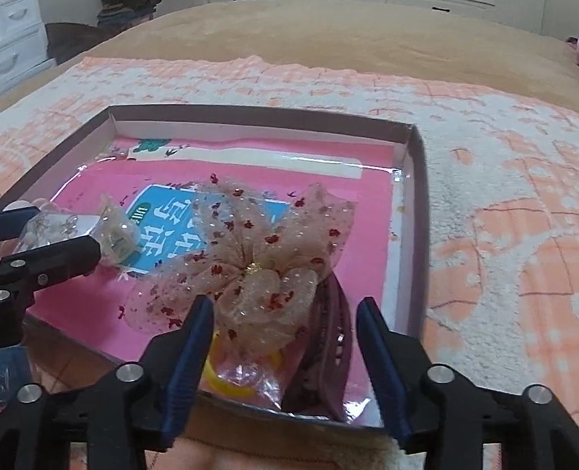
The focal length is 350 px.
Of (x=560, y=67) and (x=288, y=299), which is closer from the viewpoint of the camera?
(x=288, y=299)

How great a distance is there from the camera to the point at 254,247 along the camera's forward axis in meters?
0.158

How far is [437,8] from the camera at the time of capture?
1915 mm

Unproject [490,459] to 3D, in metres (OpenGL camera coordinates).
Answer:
(0.089, -0.101, -0.114)

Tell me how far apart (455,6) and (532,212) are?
2444mm

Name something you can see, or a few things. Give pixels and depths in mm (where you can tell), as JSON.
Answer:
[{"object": "sheer beige bow hair clip", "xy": [259, 255], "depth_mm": 152}, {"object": "shallow brown-rimmed tray", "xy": [265, 111], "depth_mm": 285}, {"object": "yellow ring", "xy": [231, 381]}]

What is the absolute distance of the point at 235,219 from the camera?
6.77 inches

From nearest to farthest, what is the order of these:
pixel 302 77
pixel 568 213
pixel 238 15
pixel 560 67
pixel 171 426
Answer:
pixel 171 426, pixel 568 213, pixel 302 77, pixel 560 67, pixel 238 15

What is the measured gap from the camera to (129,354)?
0.167 metres

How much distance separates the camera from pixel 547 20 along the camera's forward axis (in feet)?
5.412

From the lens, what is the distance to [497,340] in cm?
15.9

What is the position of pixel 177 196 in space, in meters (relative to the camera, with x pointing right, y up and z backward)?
(-0.084, 0.029, -0.256)

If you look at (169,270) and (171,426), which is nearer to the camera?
(171,426)

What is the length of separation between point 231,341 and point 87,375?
102mm

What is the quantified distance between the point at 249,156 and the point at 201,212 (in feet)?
0.411

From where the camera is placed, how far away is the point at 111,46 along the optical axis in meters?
0.756

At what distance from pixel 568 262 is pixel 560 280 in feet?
0.076

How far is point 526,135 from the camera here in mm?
327
